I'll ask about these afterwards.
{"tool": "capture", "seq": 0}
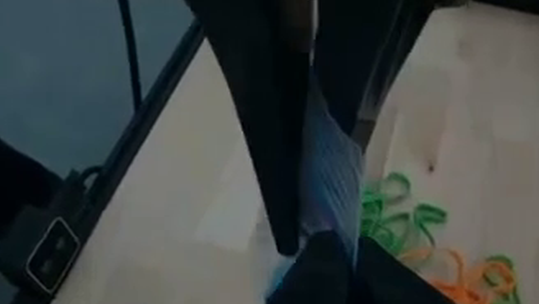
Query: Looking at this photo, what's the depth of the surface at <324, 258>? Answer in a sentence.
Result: In camera coordinates, the surface at <324, 258> has a depth of 8.9 centimeters.
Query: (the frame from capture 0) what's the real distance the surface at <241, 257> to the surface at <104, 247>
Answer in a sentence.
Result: The direct distance between the surface at <241, 257> and the surface at <104, 247> works out to 10.4 centimeters.
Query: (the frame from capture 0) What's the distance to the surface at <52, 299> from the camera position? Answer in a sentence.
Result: The camera sees the surface at <52, 299> at a depth of 38.1 centimeters.
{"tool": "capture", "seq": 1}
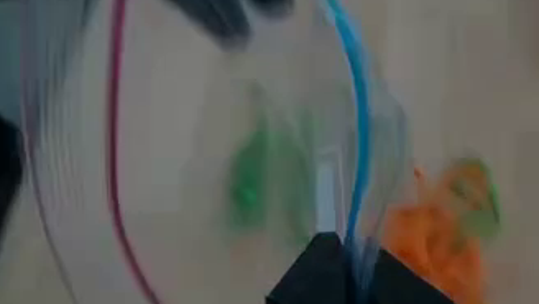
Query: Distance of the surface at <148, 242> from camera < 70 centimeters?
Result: Yes.
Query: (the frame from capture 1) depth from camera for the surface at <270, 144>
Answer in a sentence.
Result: The depth at the surface at <270, 144> is 36.6 centimeters.
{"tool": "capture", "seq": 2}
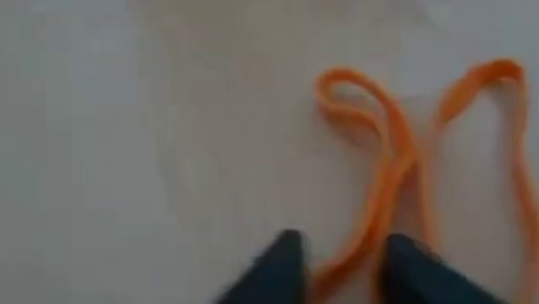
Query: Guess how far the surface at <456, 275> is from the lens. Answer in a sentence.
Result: In this image, the depth of the surface at <456, 275> is roughly 8.1 centimeters.
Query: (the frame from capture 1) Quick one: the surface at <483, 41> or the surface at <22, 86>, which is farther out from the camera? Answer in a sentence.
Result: Comparing the surface at <22, 86> with the surface at <483, 41>, the object at greater depth is the surface at <22, 86>.
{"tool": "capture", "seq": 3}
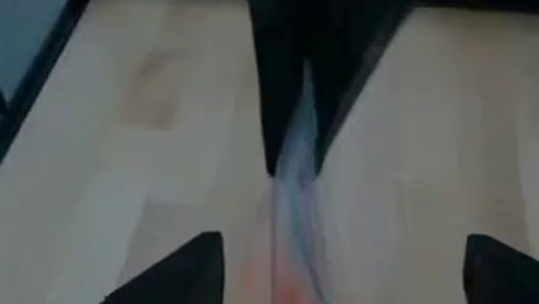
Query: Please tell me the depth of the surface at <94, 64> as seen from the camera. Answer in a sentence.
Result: From where the picture was taken, the surface at <94, 64> is about 45.9 centimeters away.
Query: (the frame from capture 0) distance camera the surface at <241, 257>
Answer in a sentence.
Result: The range from the camera to the surface at <241, 257> is 40.3 centimeters.
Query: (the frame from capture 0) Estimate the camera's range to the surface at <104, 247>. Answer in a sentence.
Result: From the lens, the surface at <104, 247> is about 40.7 centimeters away.
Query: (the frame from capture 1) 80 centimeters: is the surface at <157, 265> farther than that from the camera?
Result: No.
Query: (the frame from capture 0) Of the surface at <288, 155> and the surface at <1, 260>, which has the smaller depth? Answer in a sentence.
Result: In the depth comparison of the surface at <288, 155> and the surface at <1, 260>, the closer one is the surface at <288, 155>.
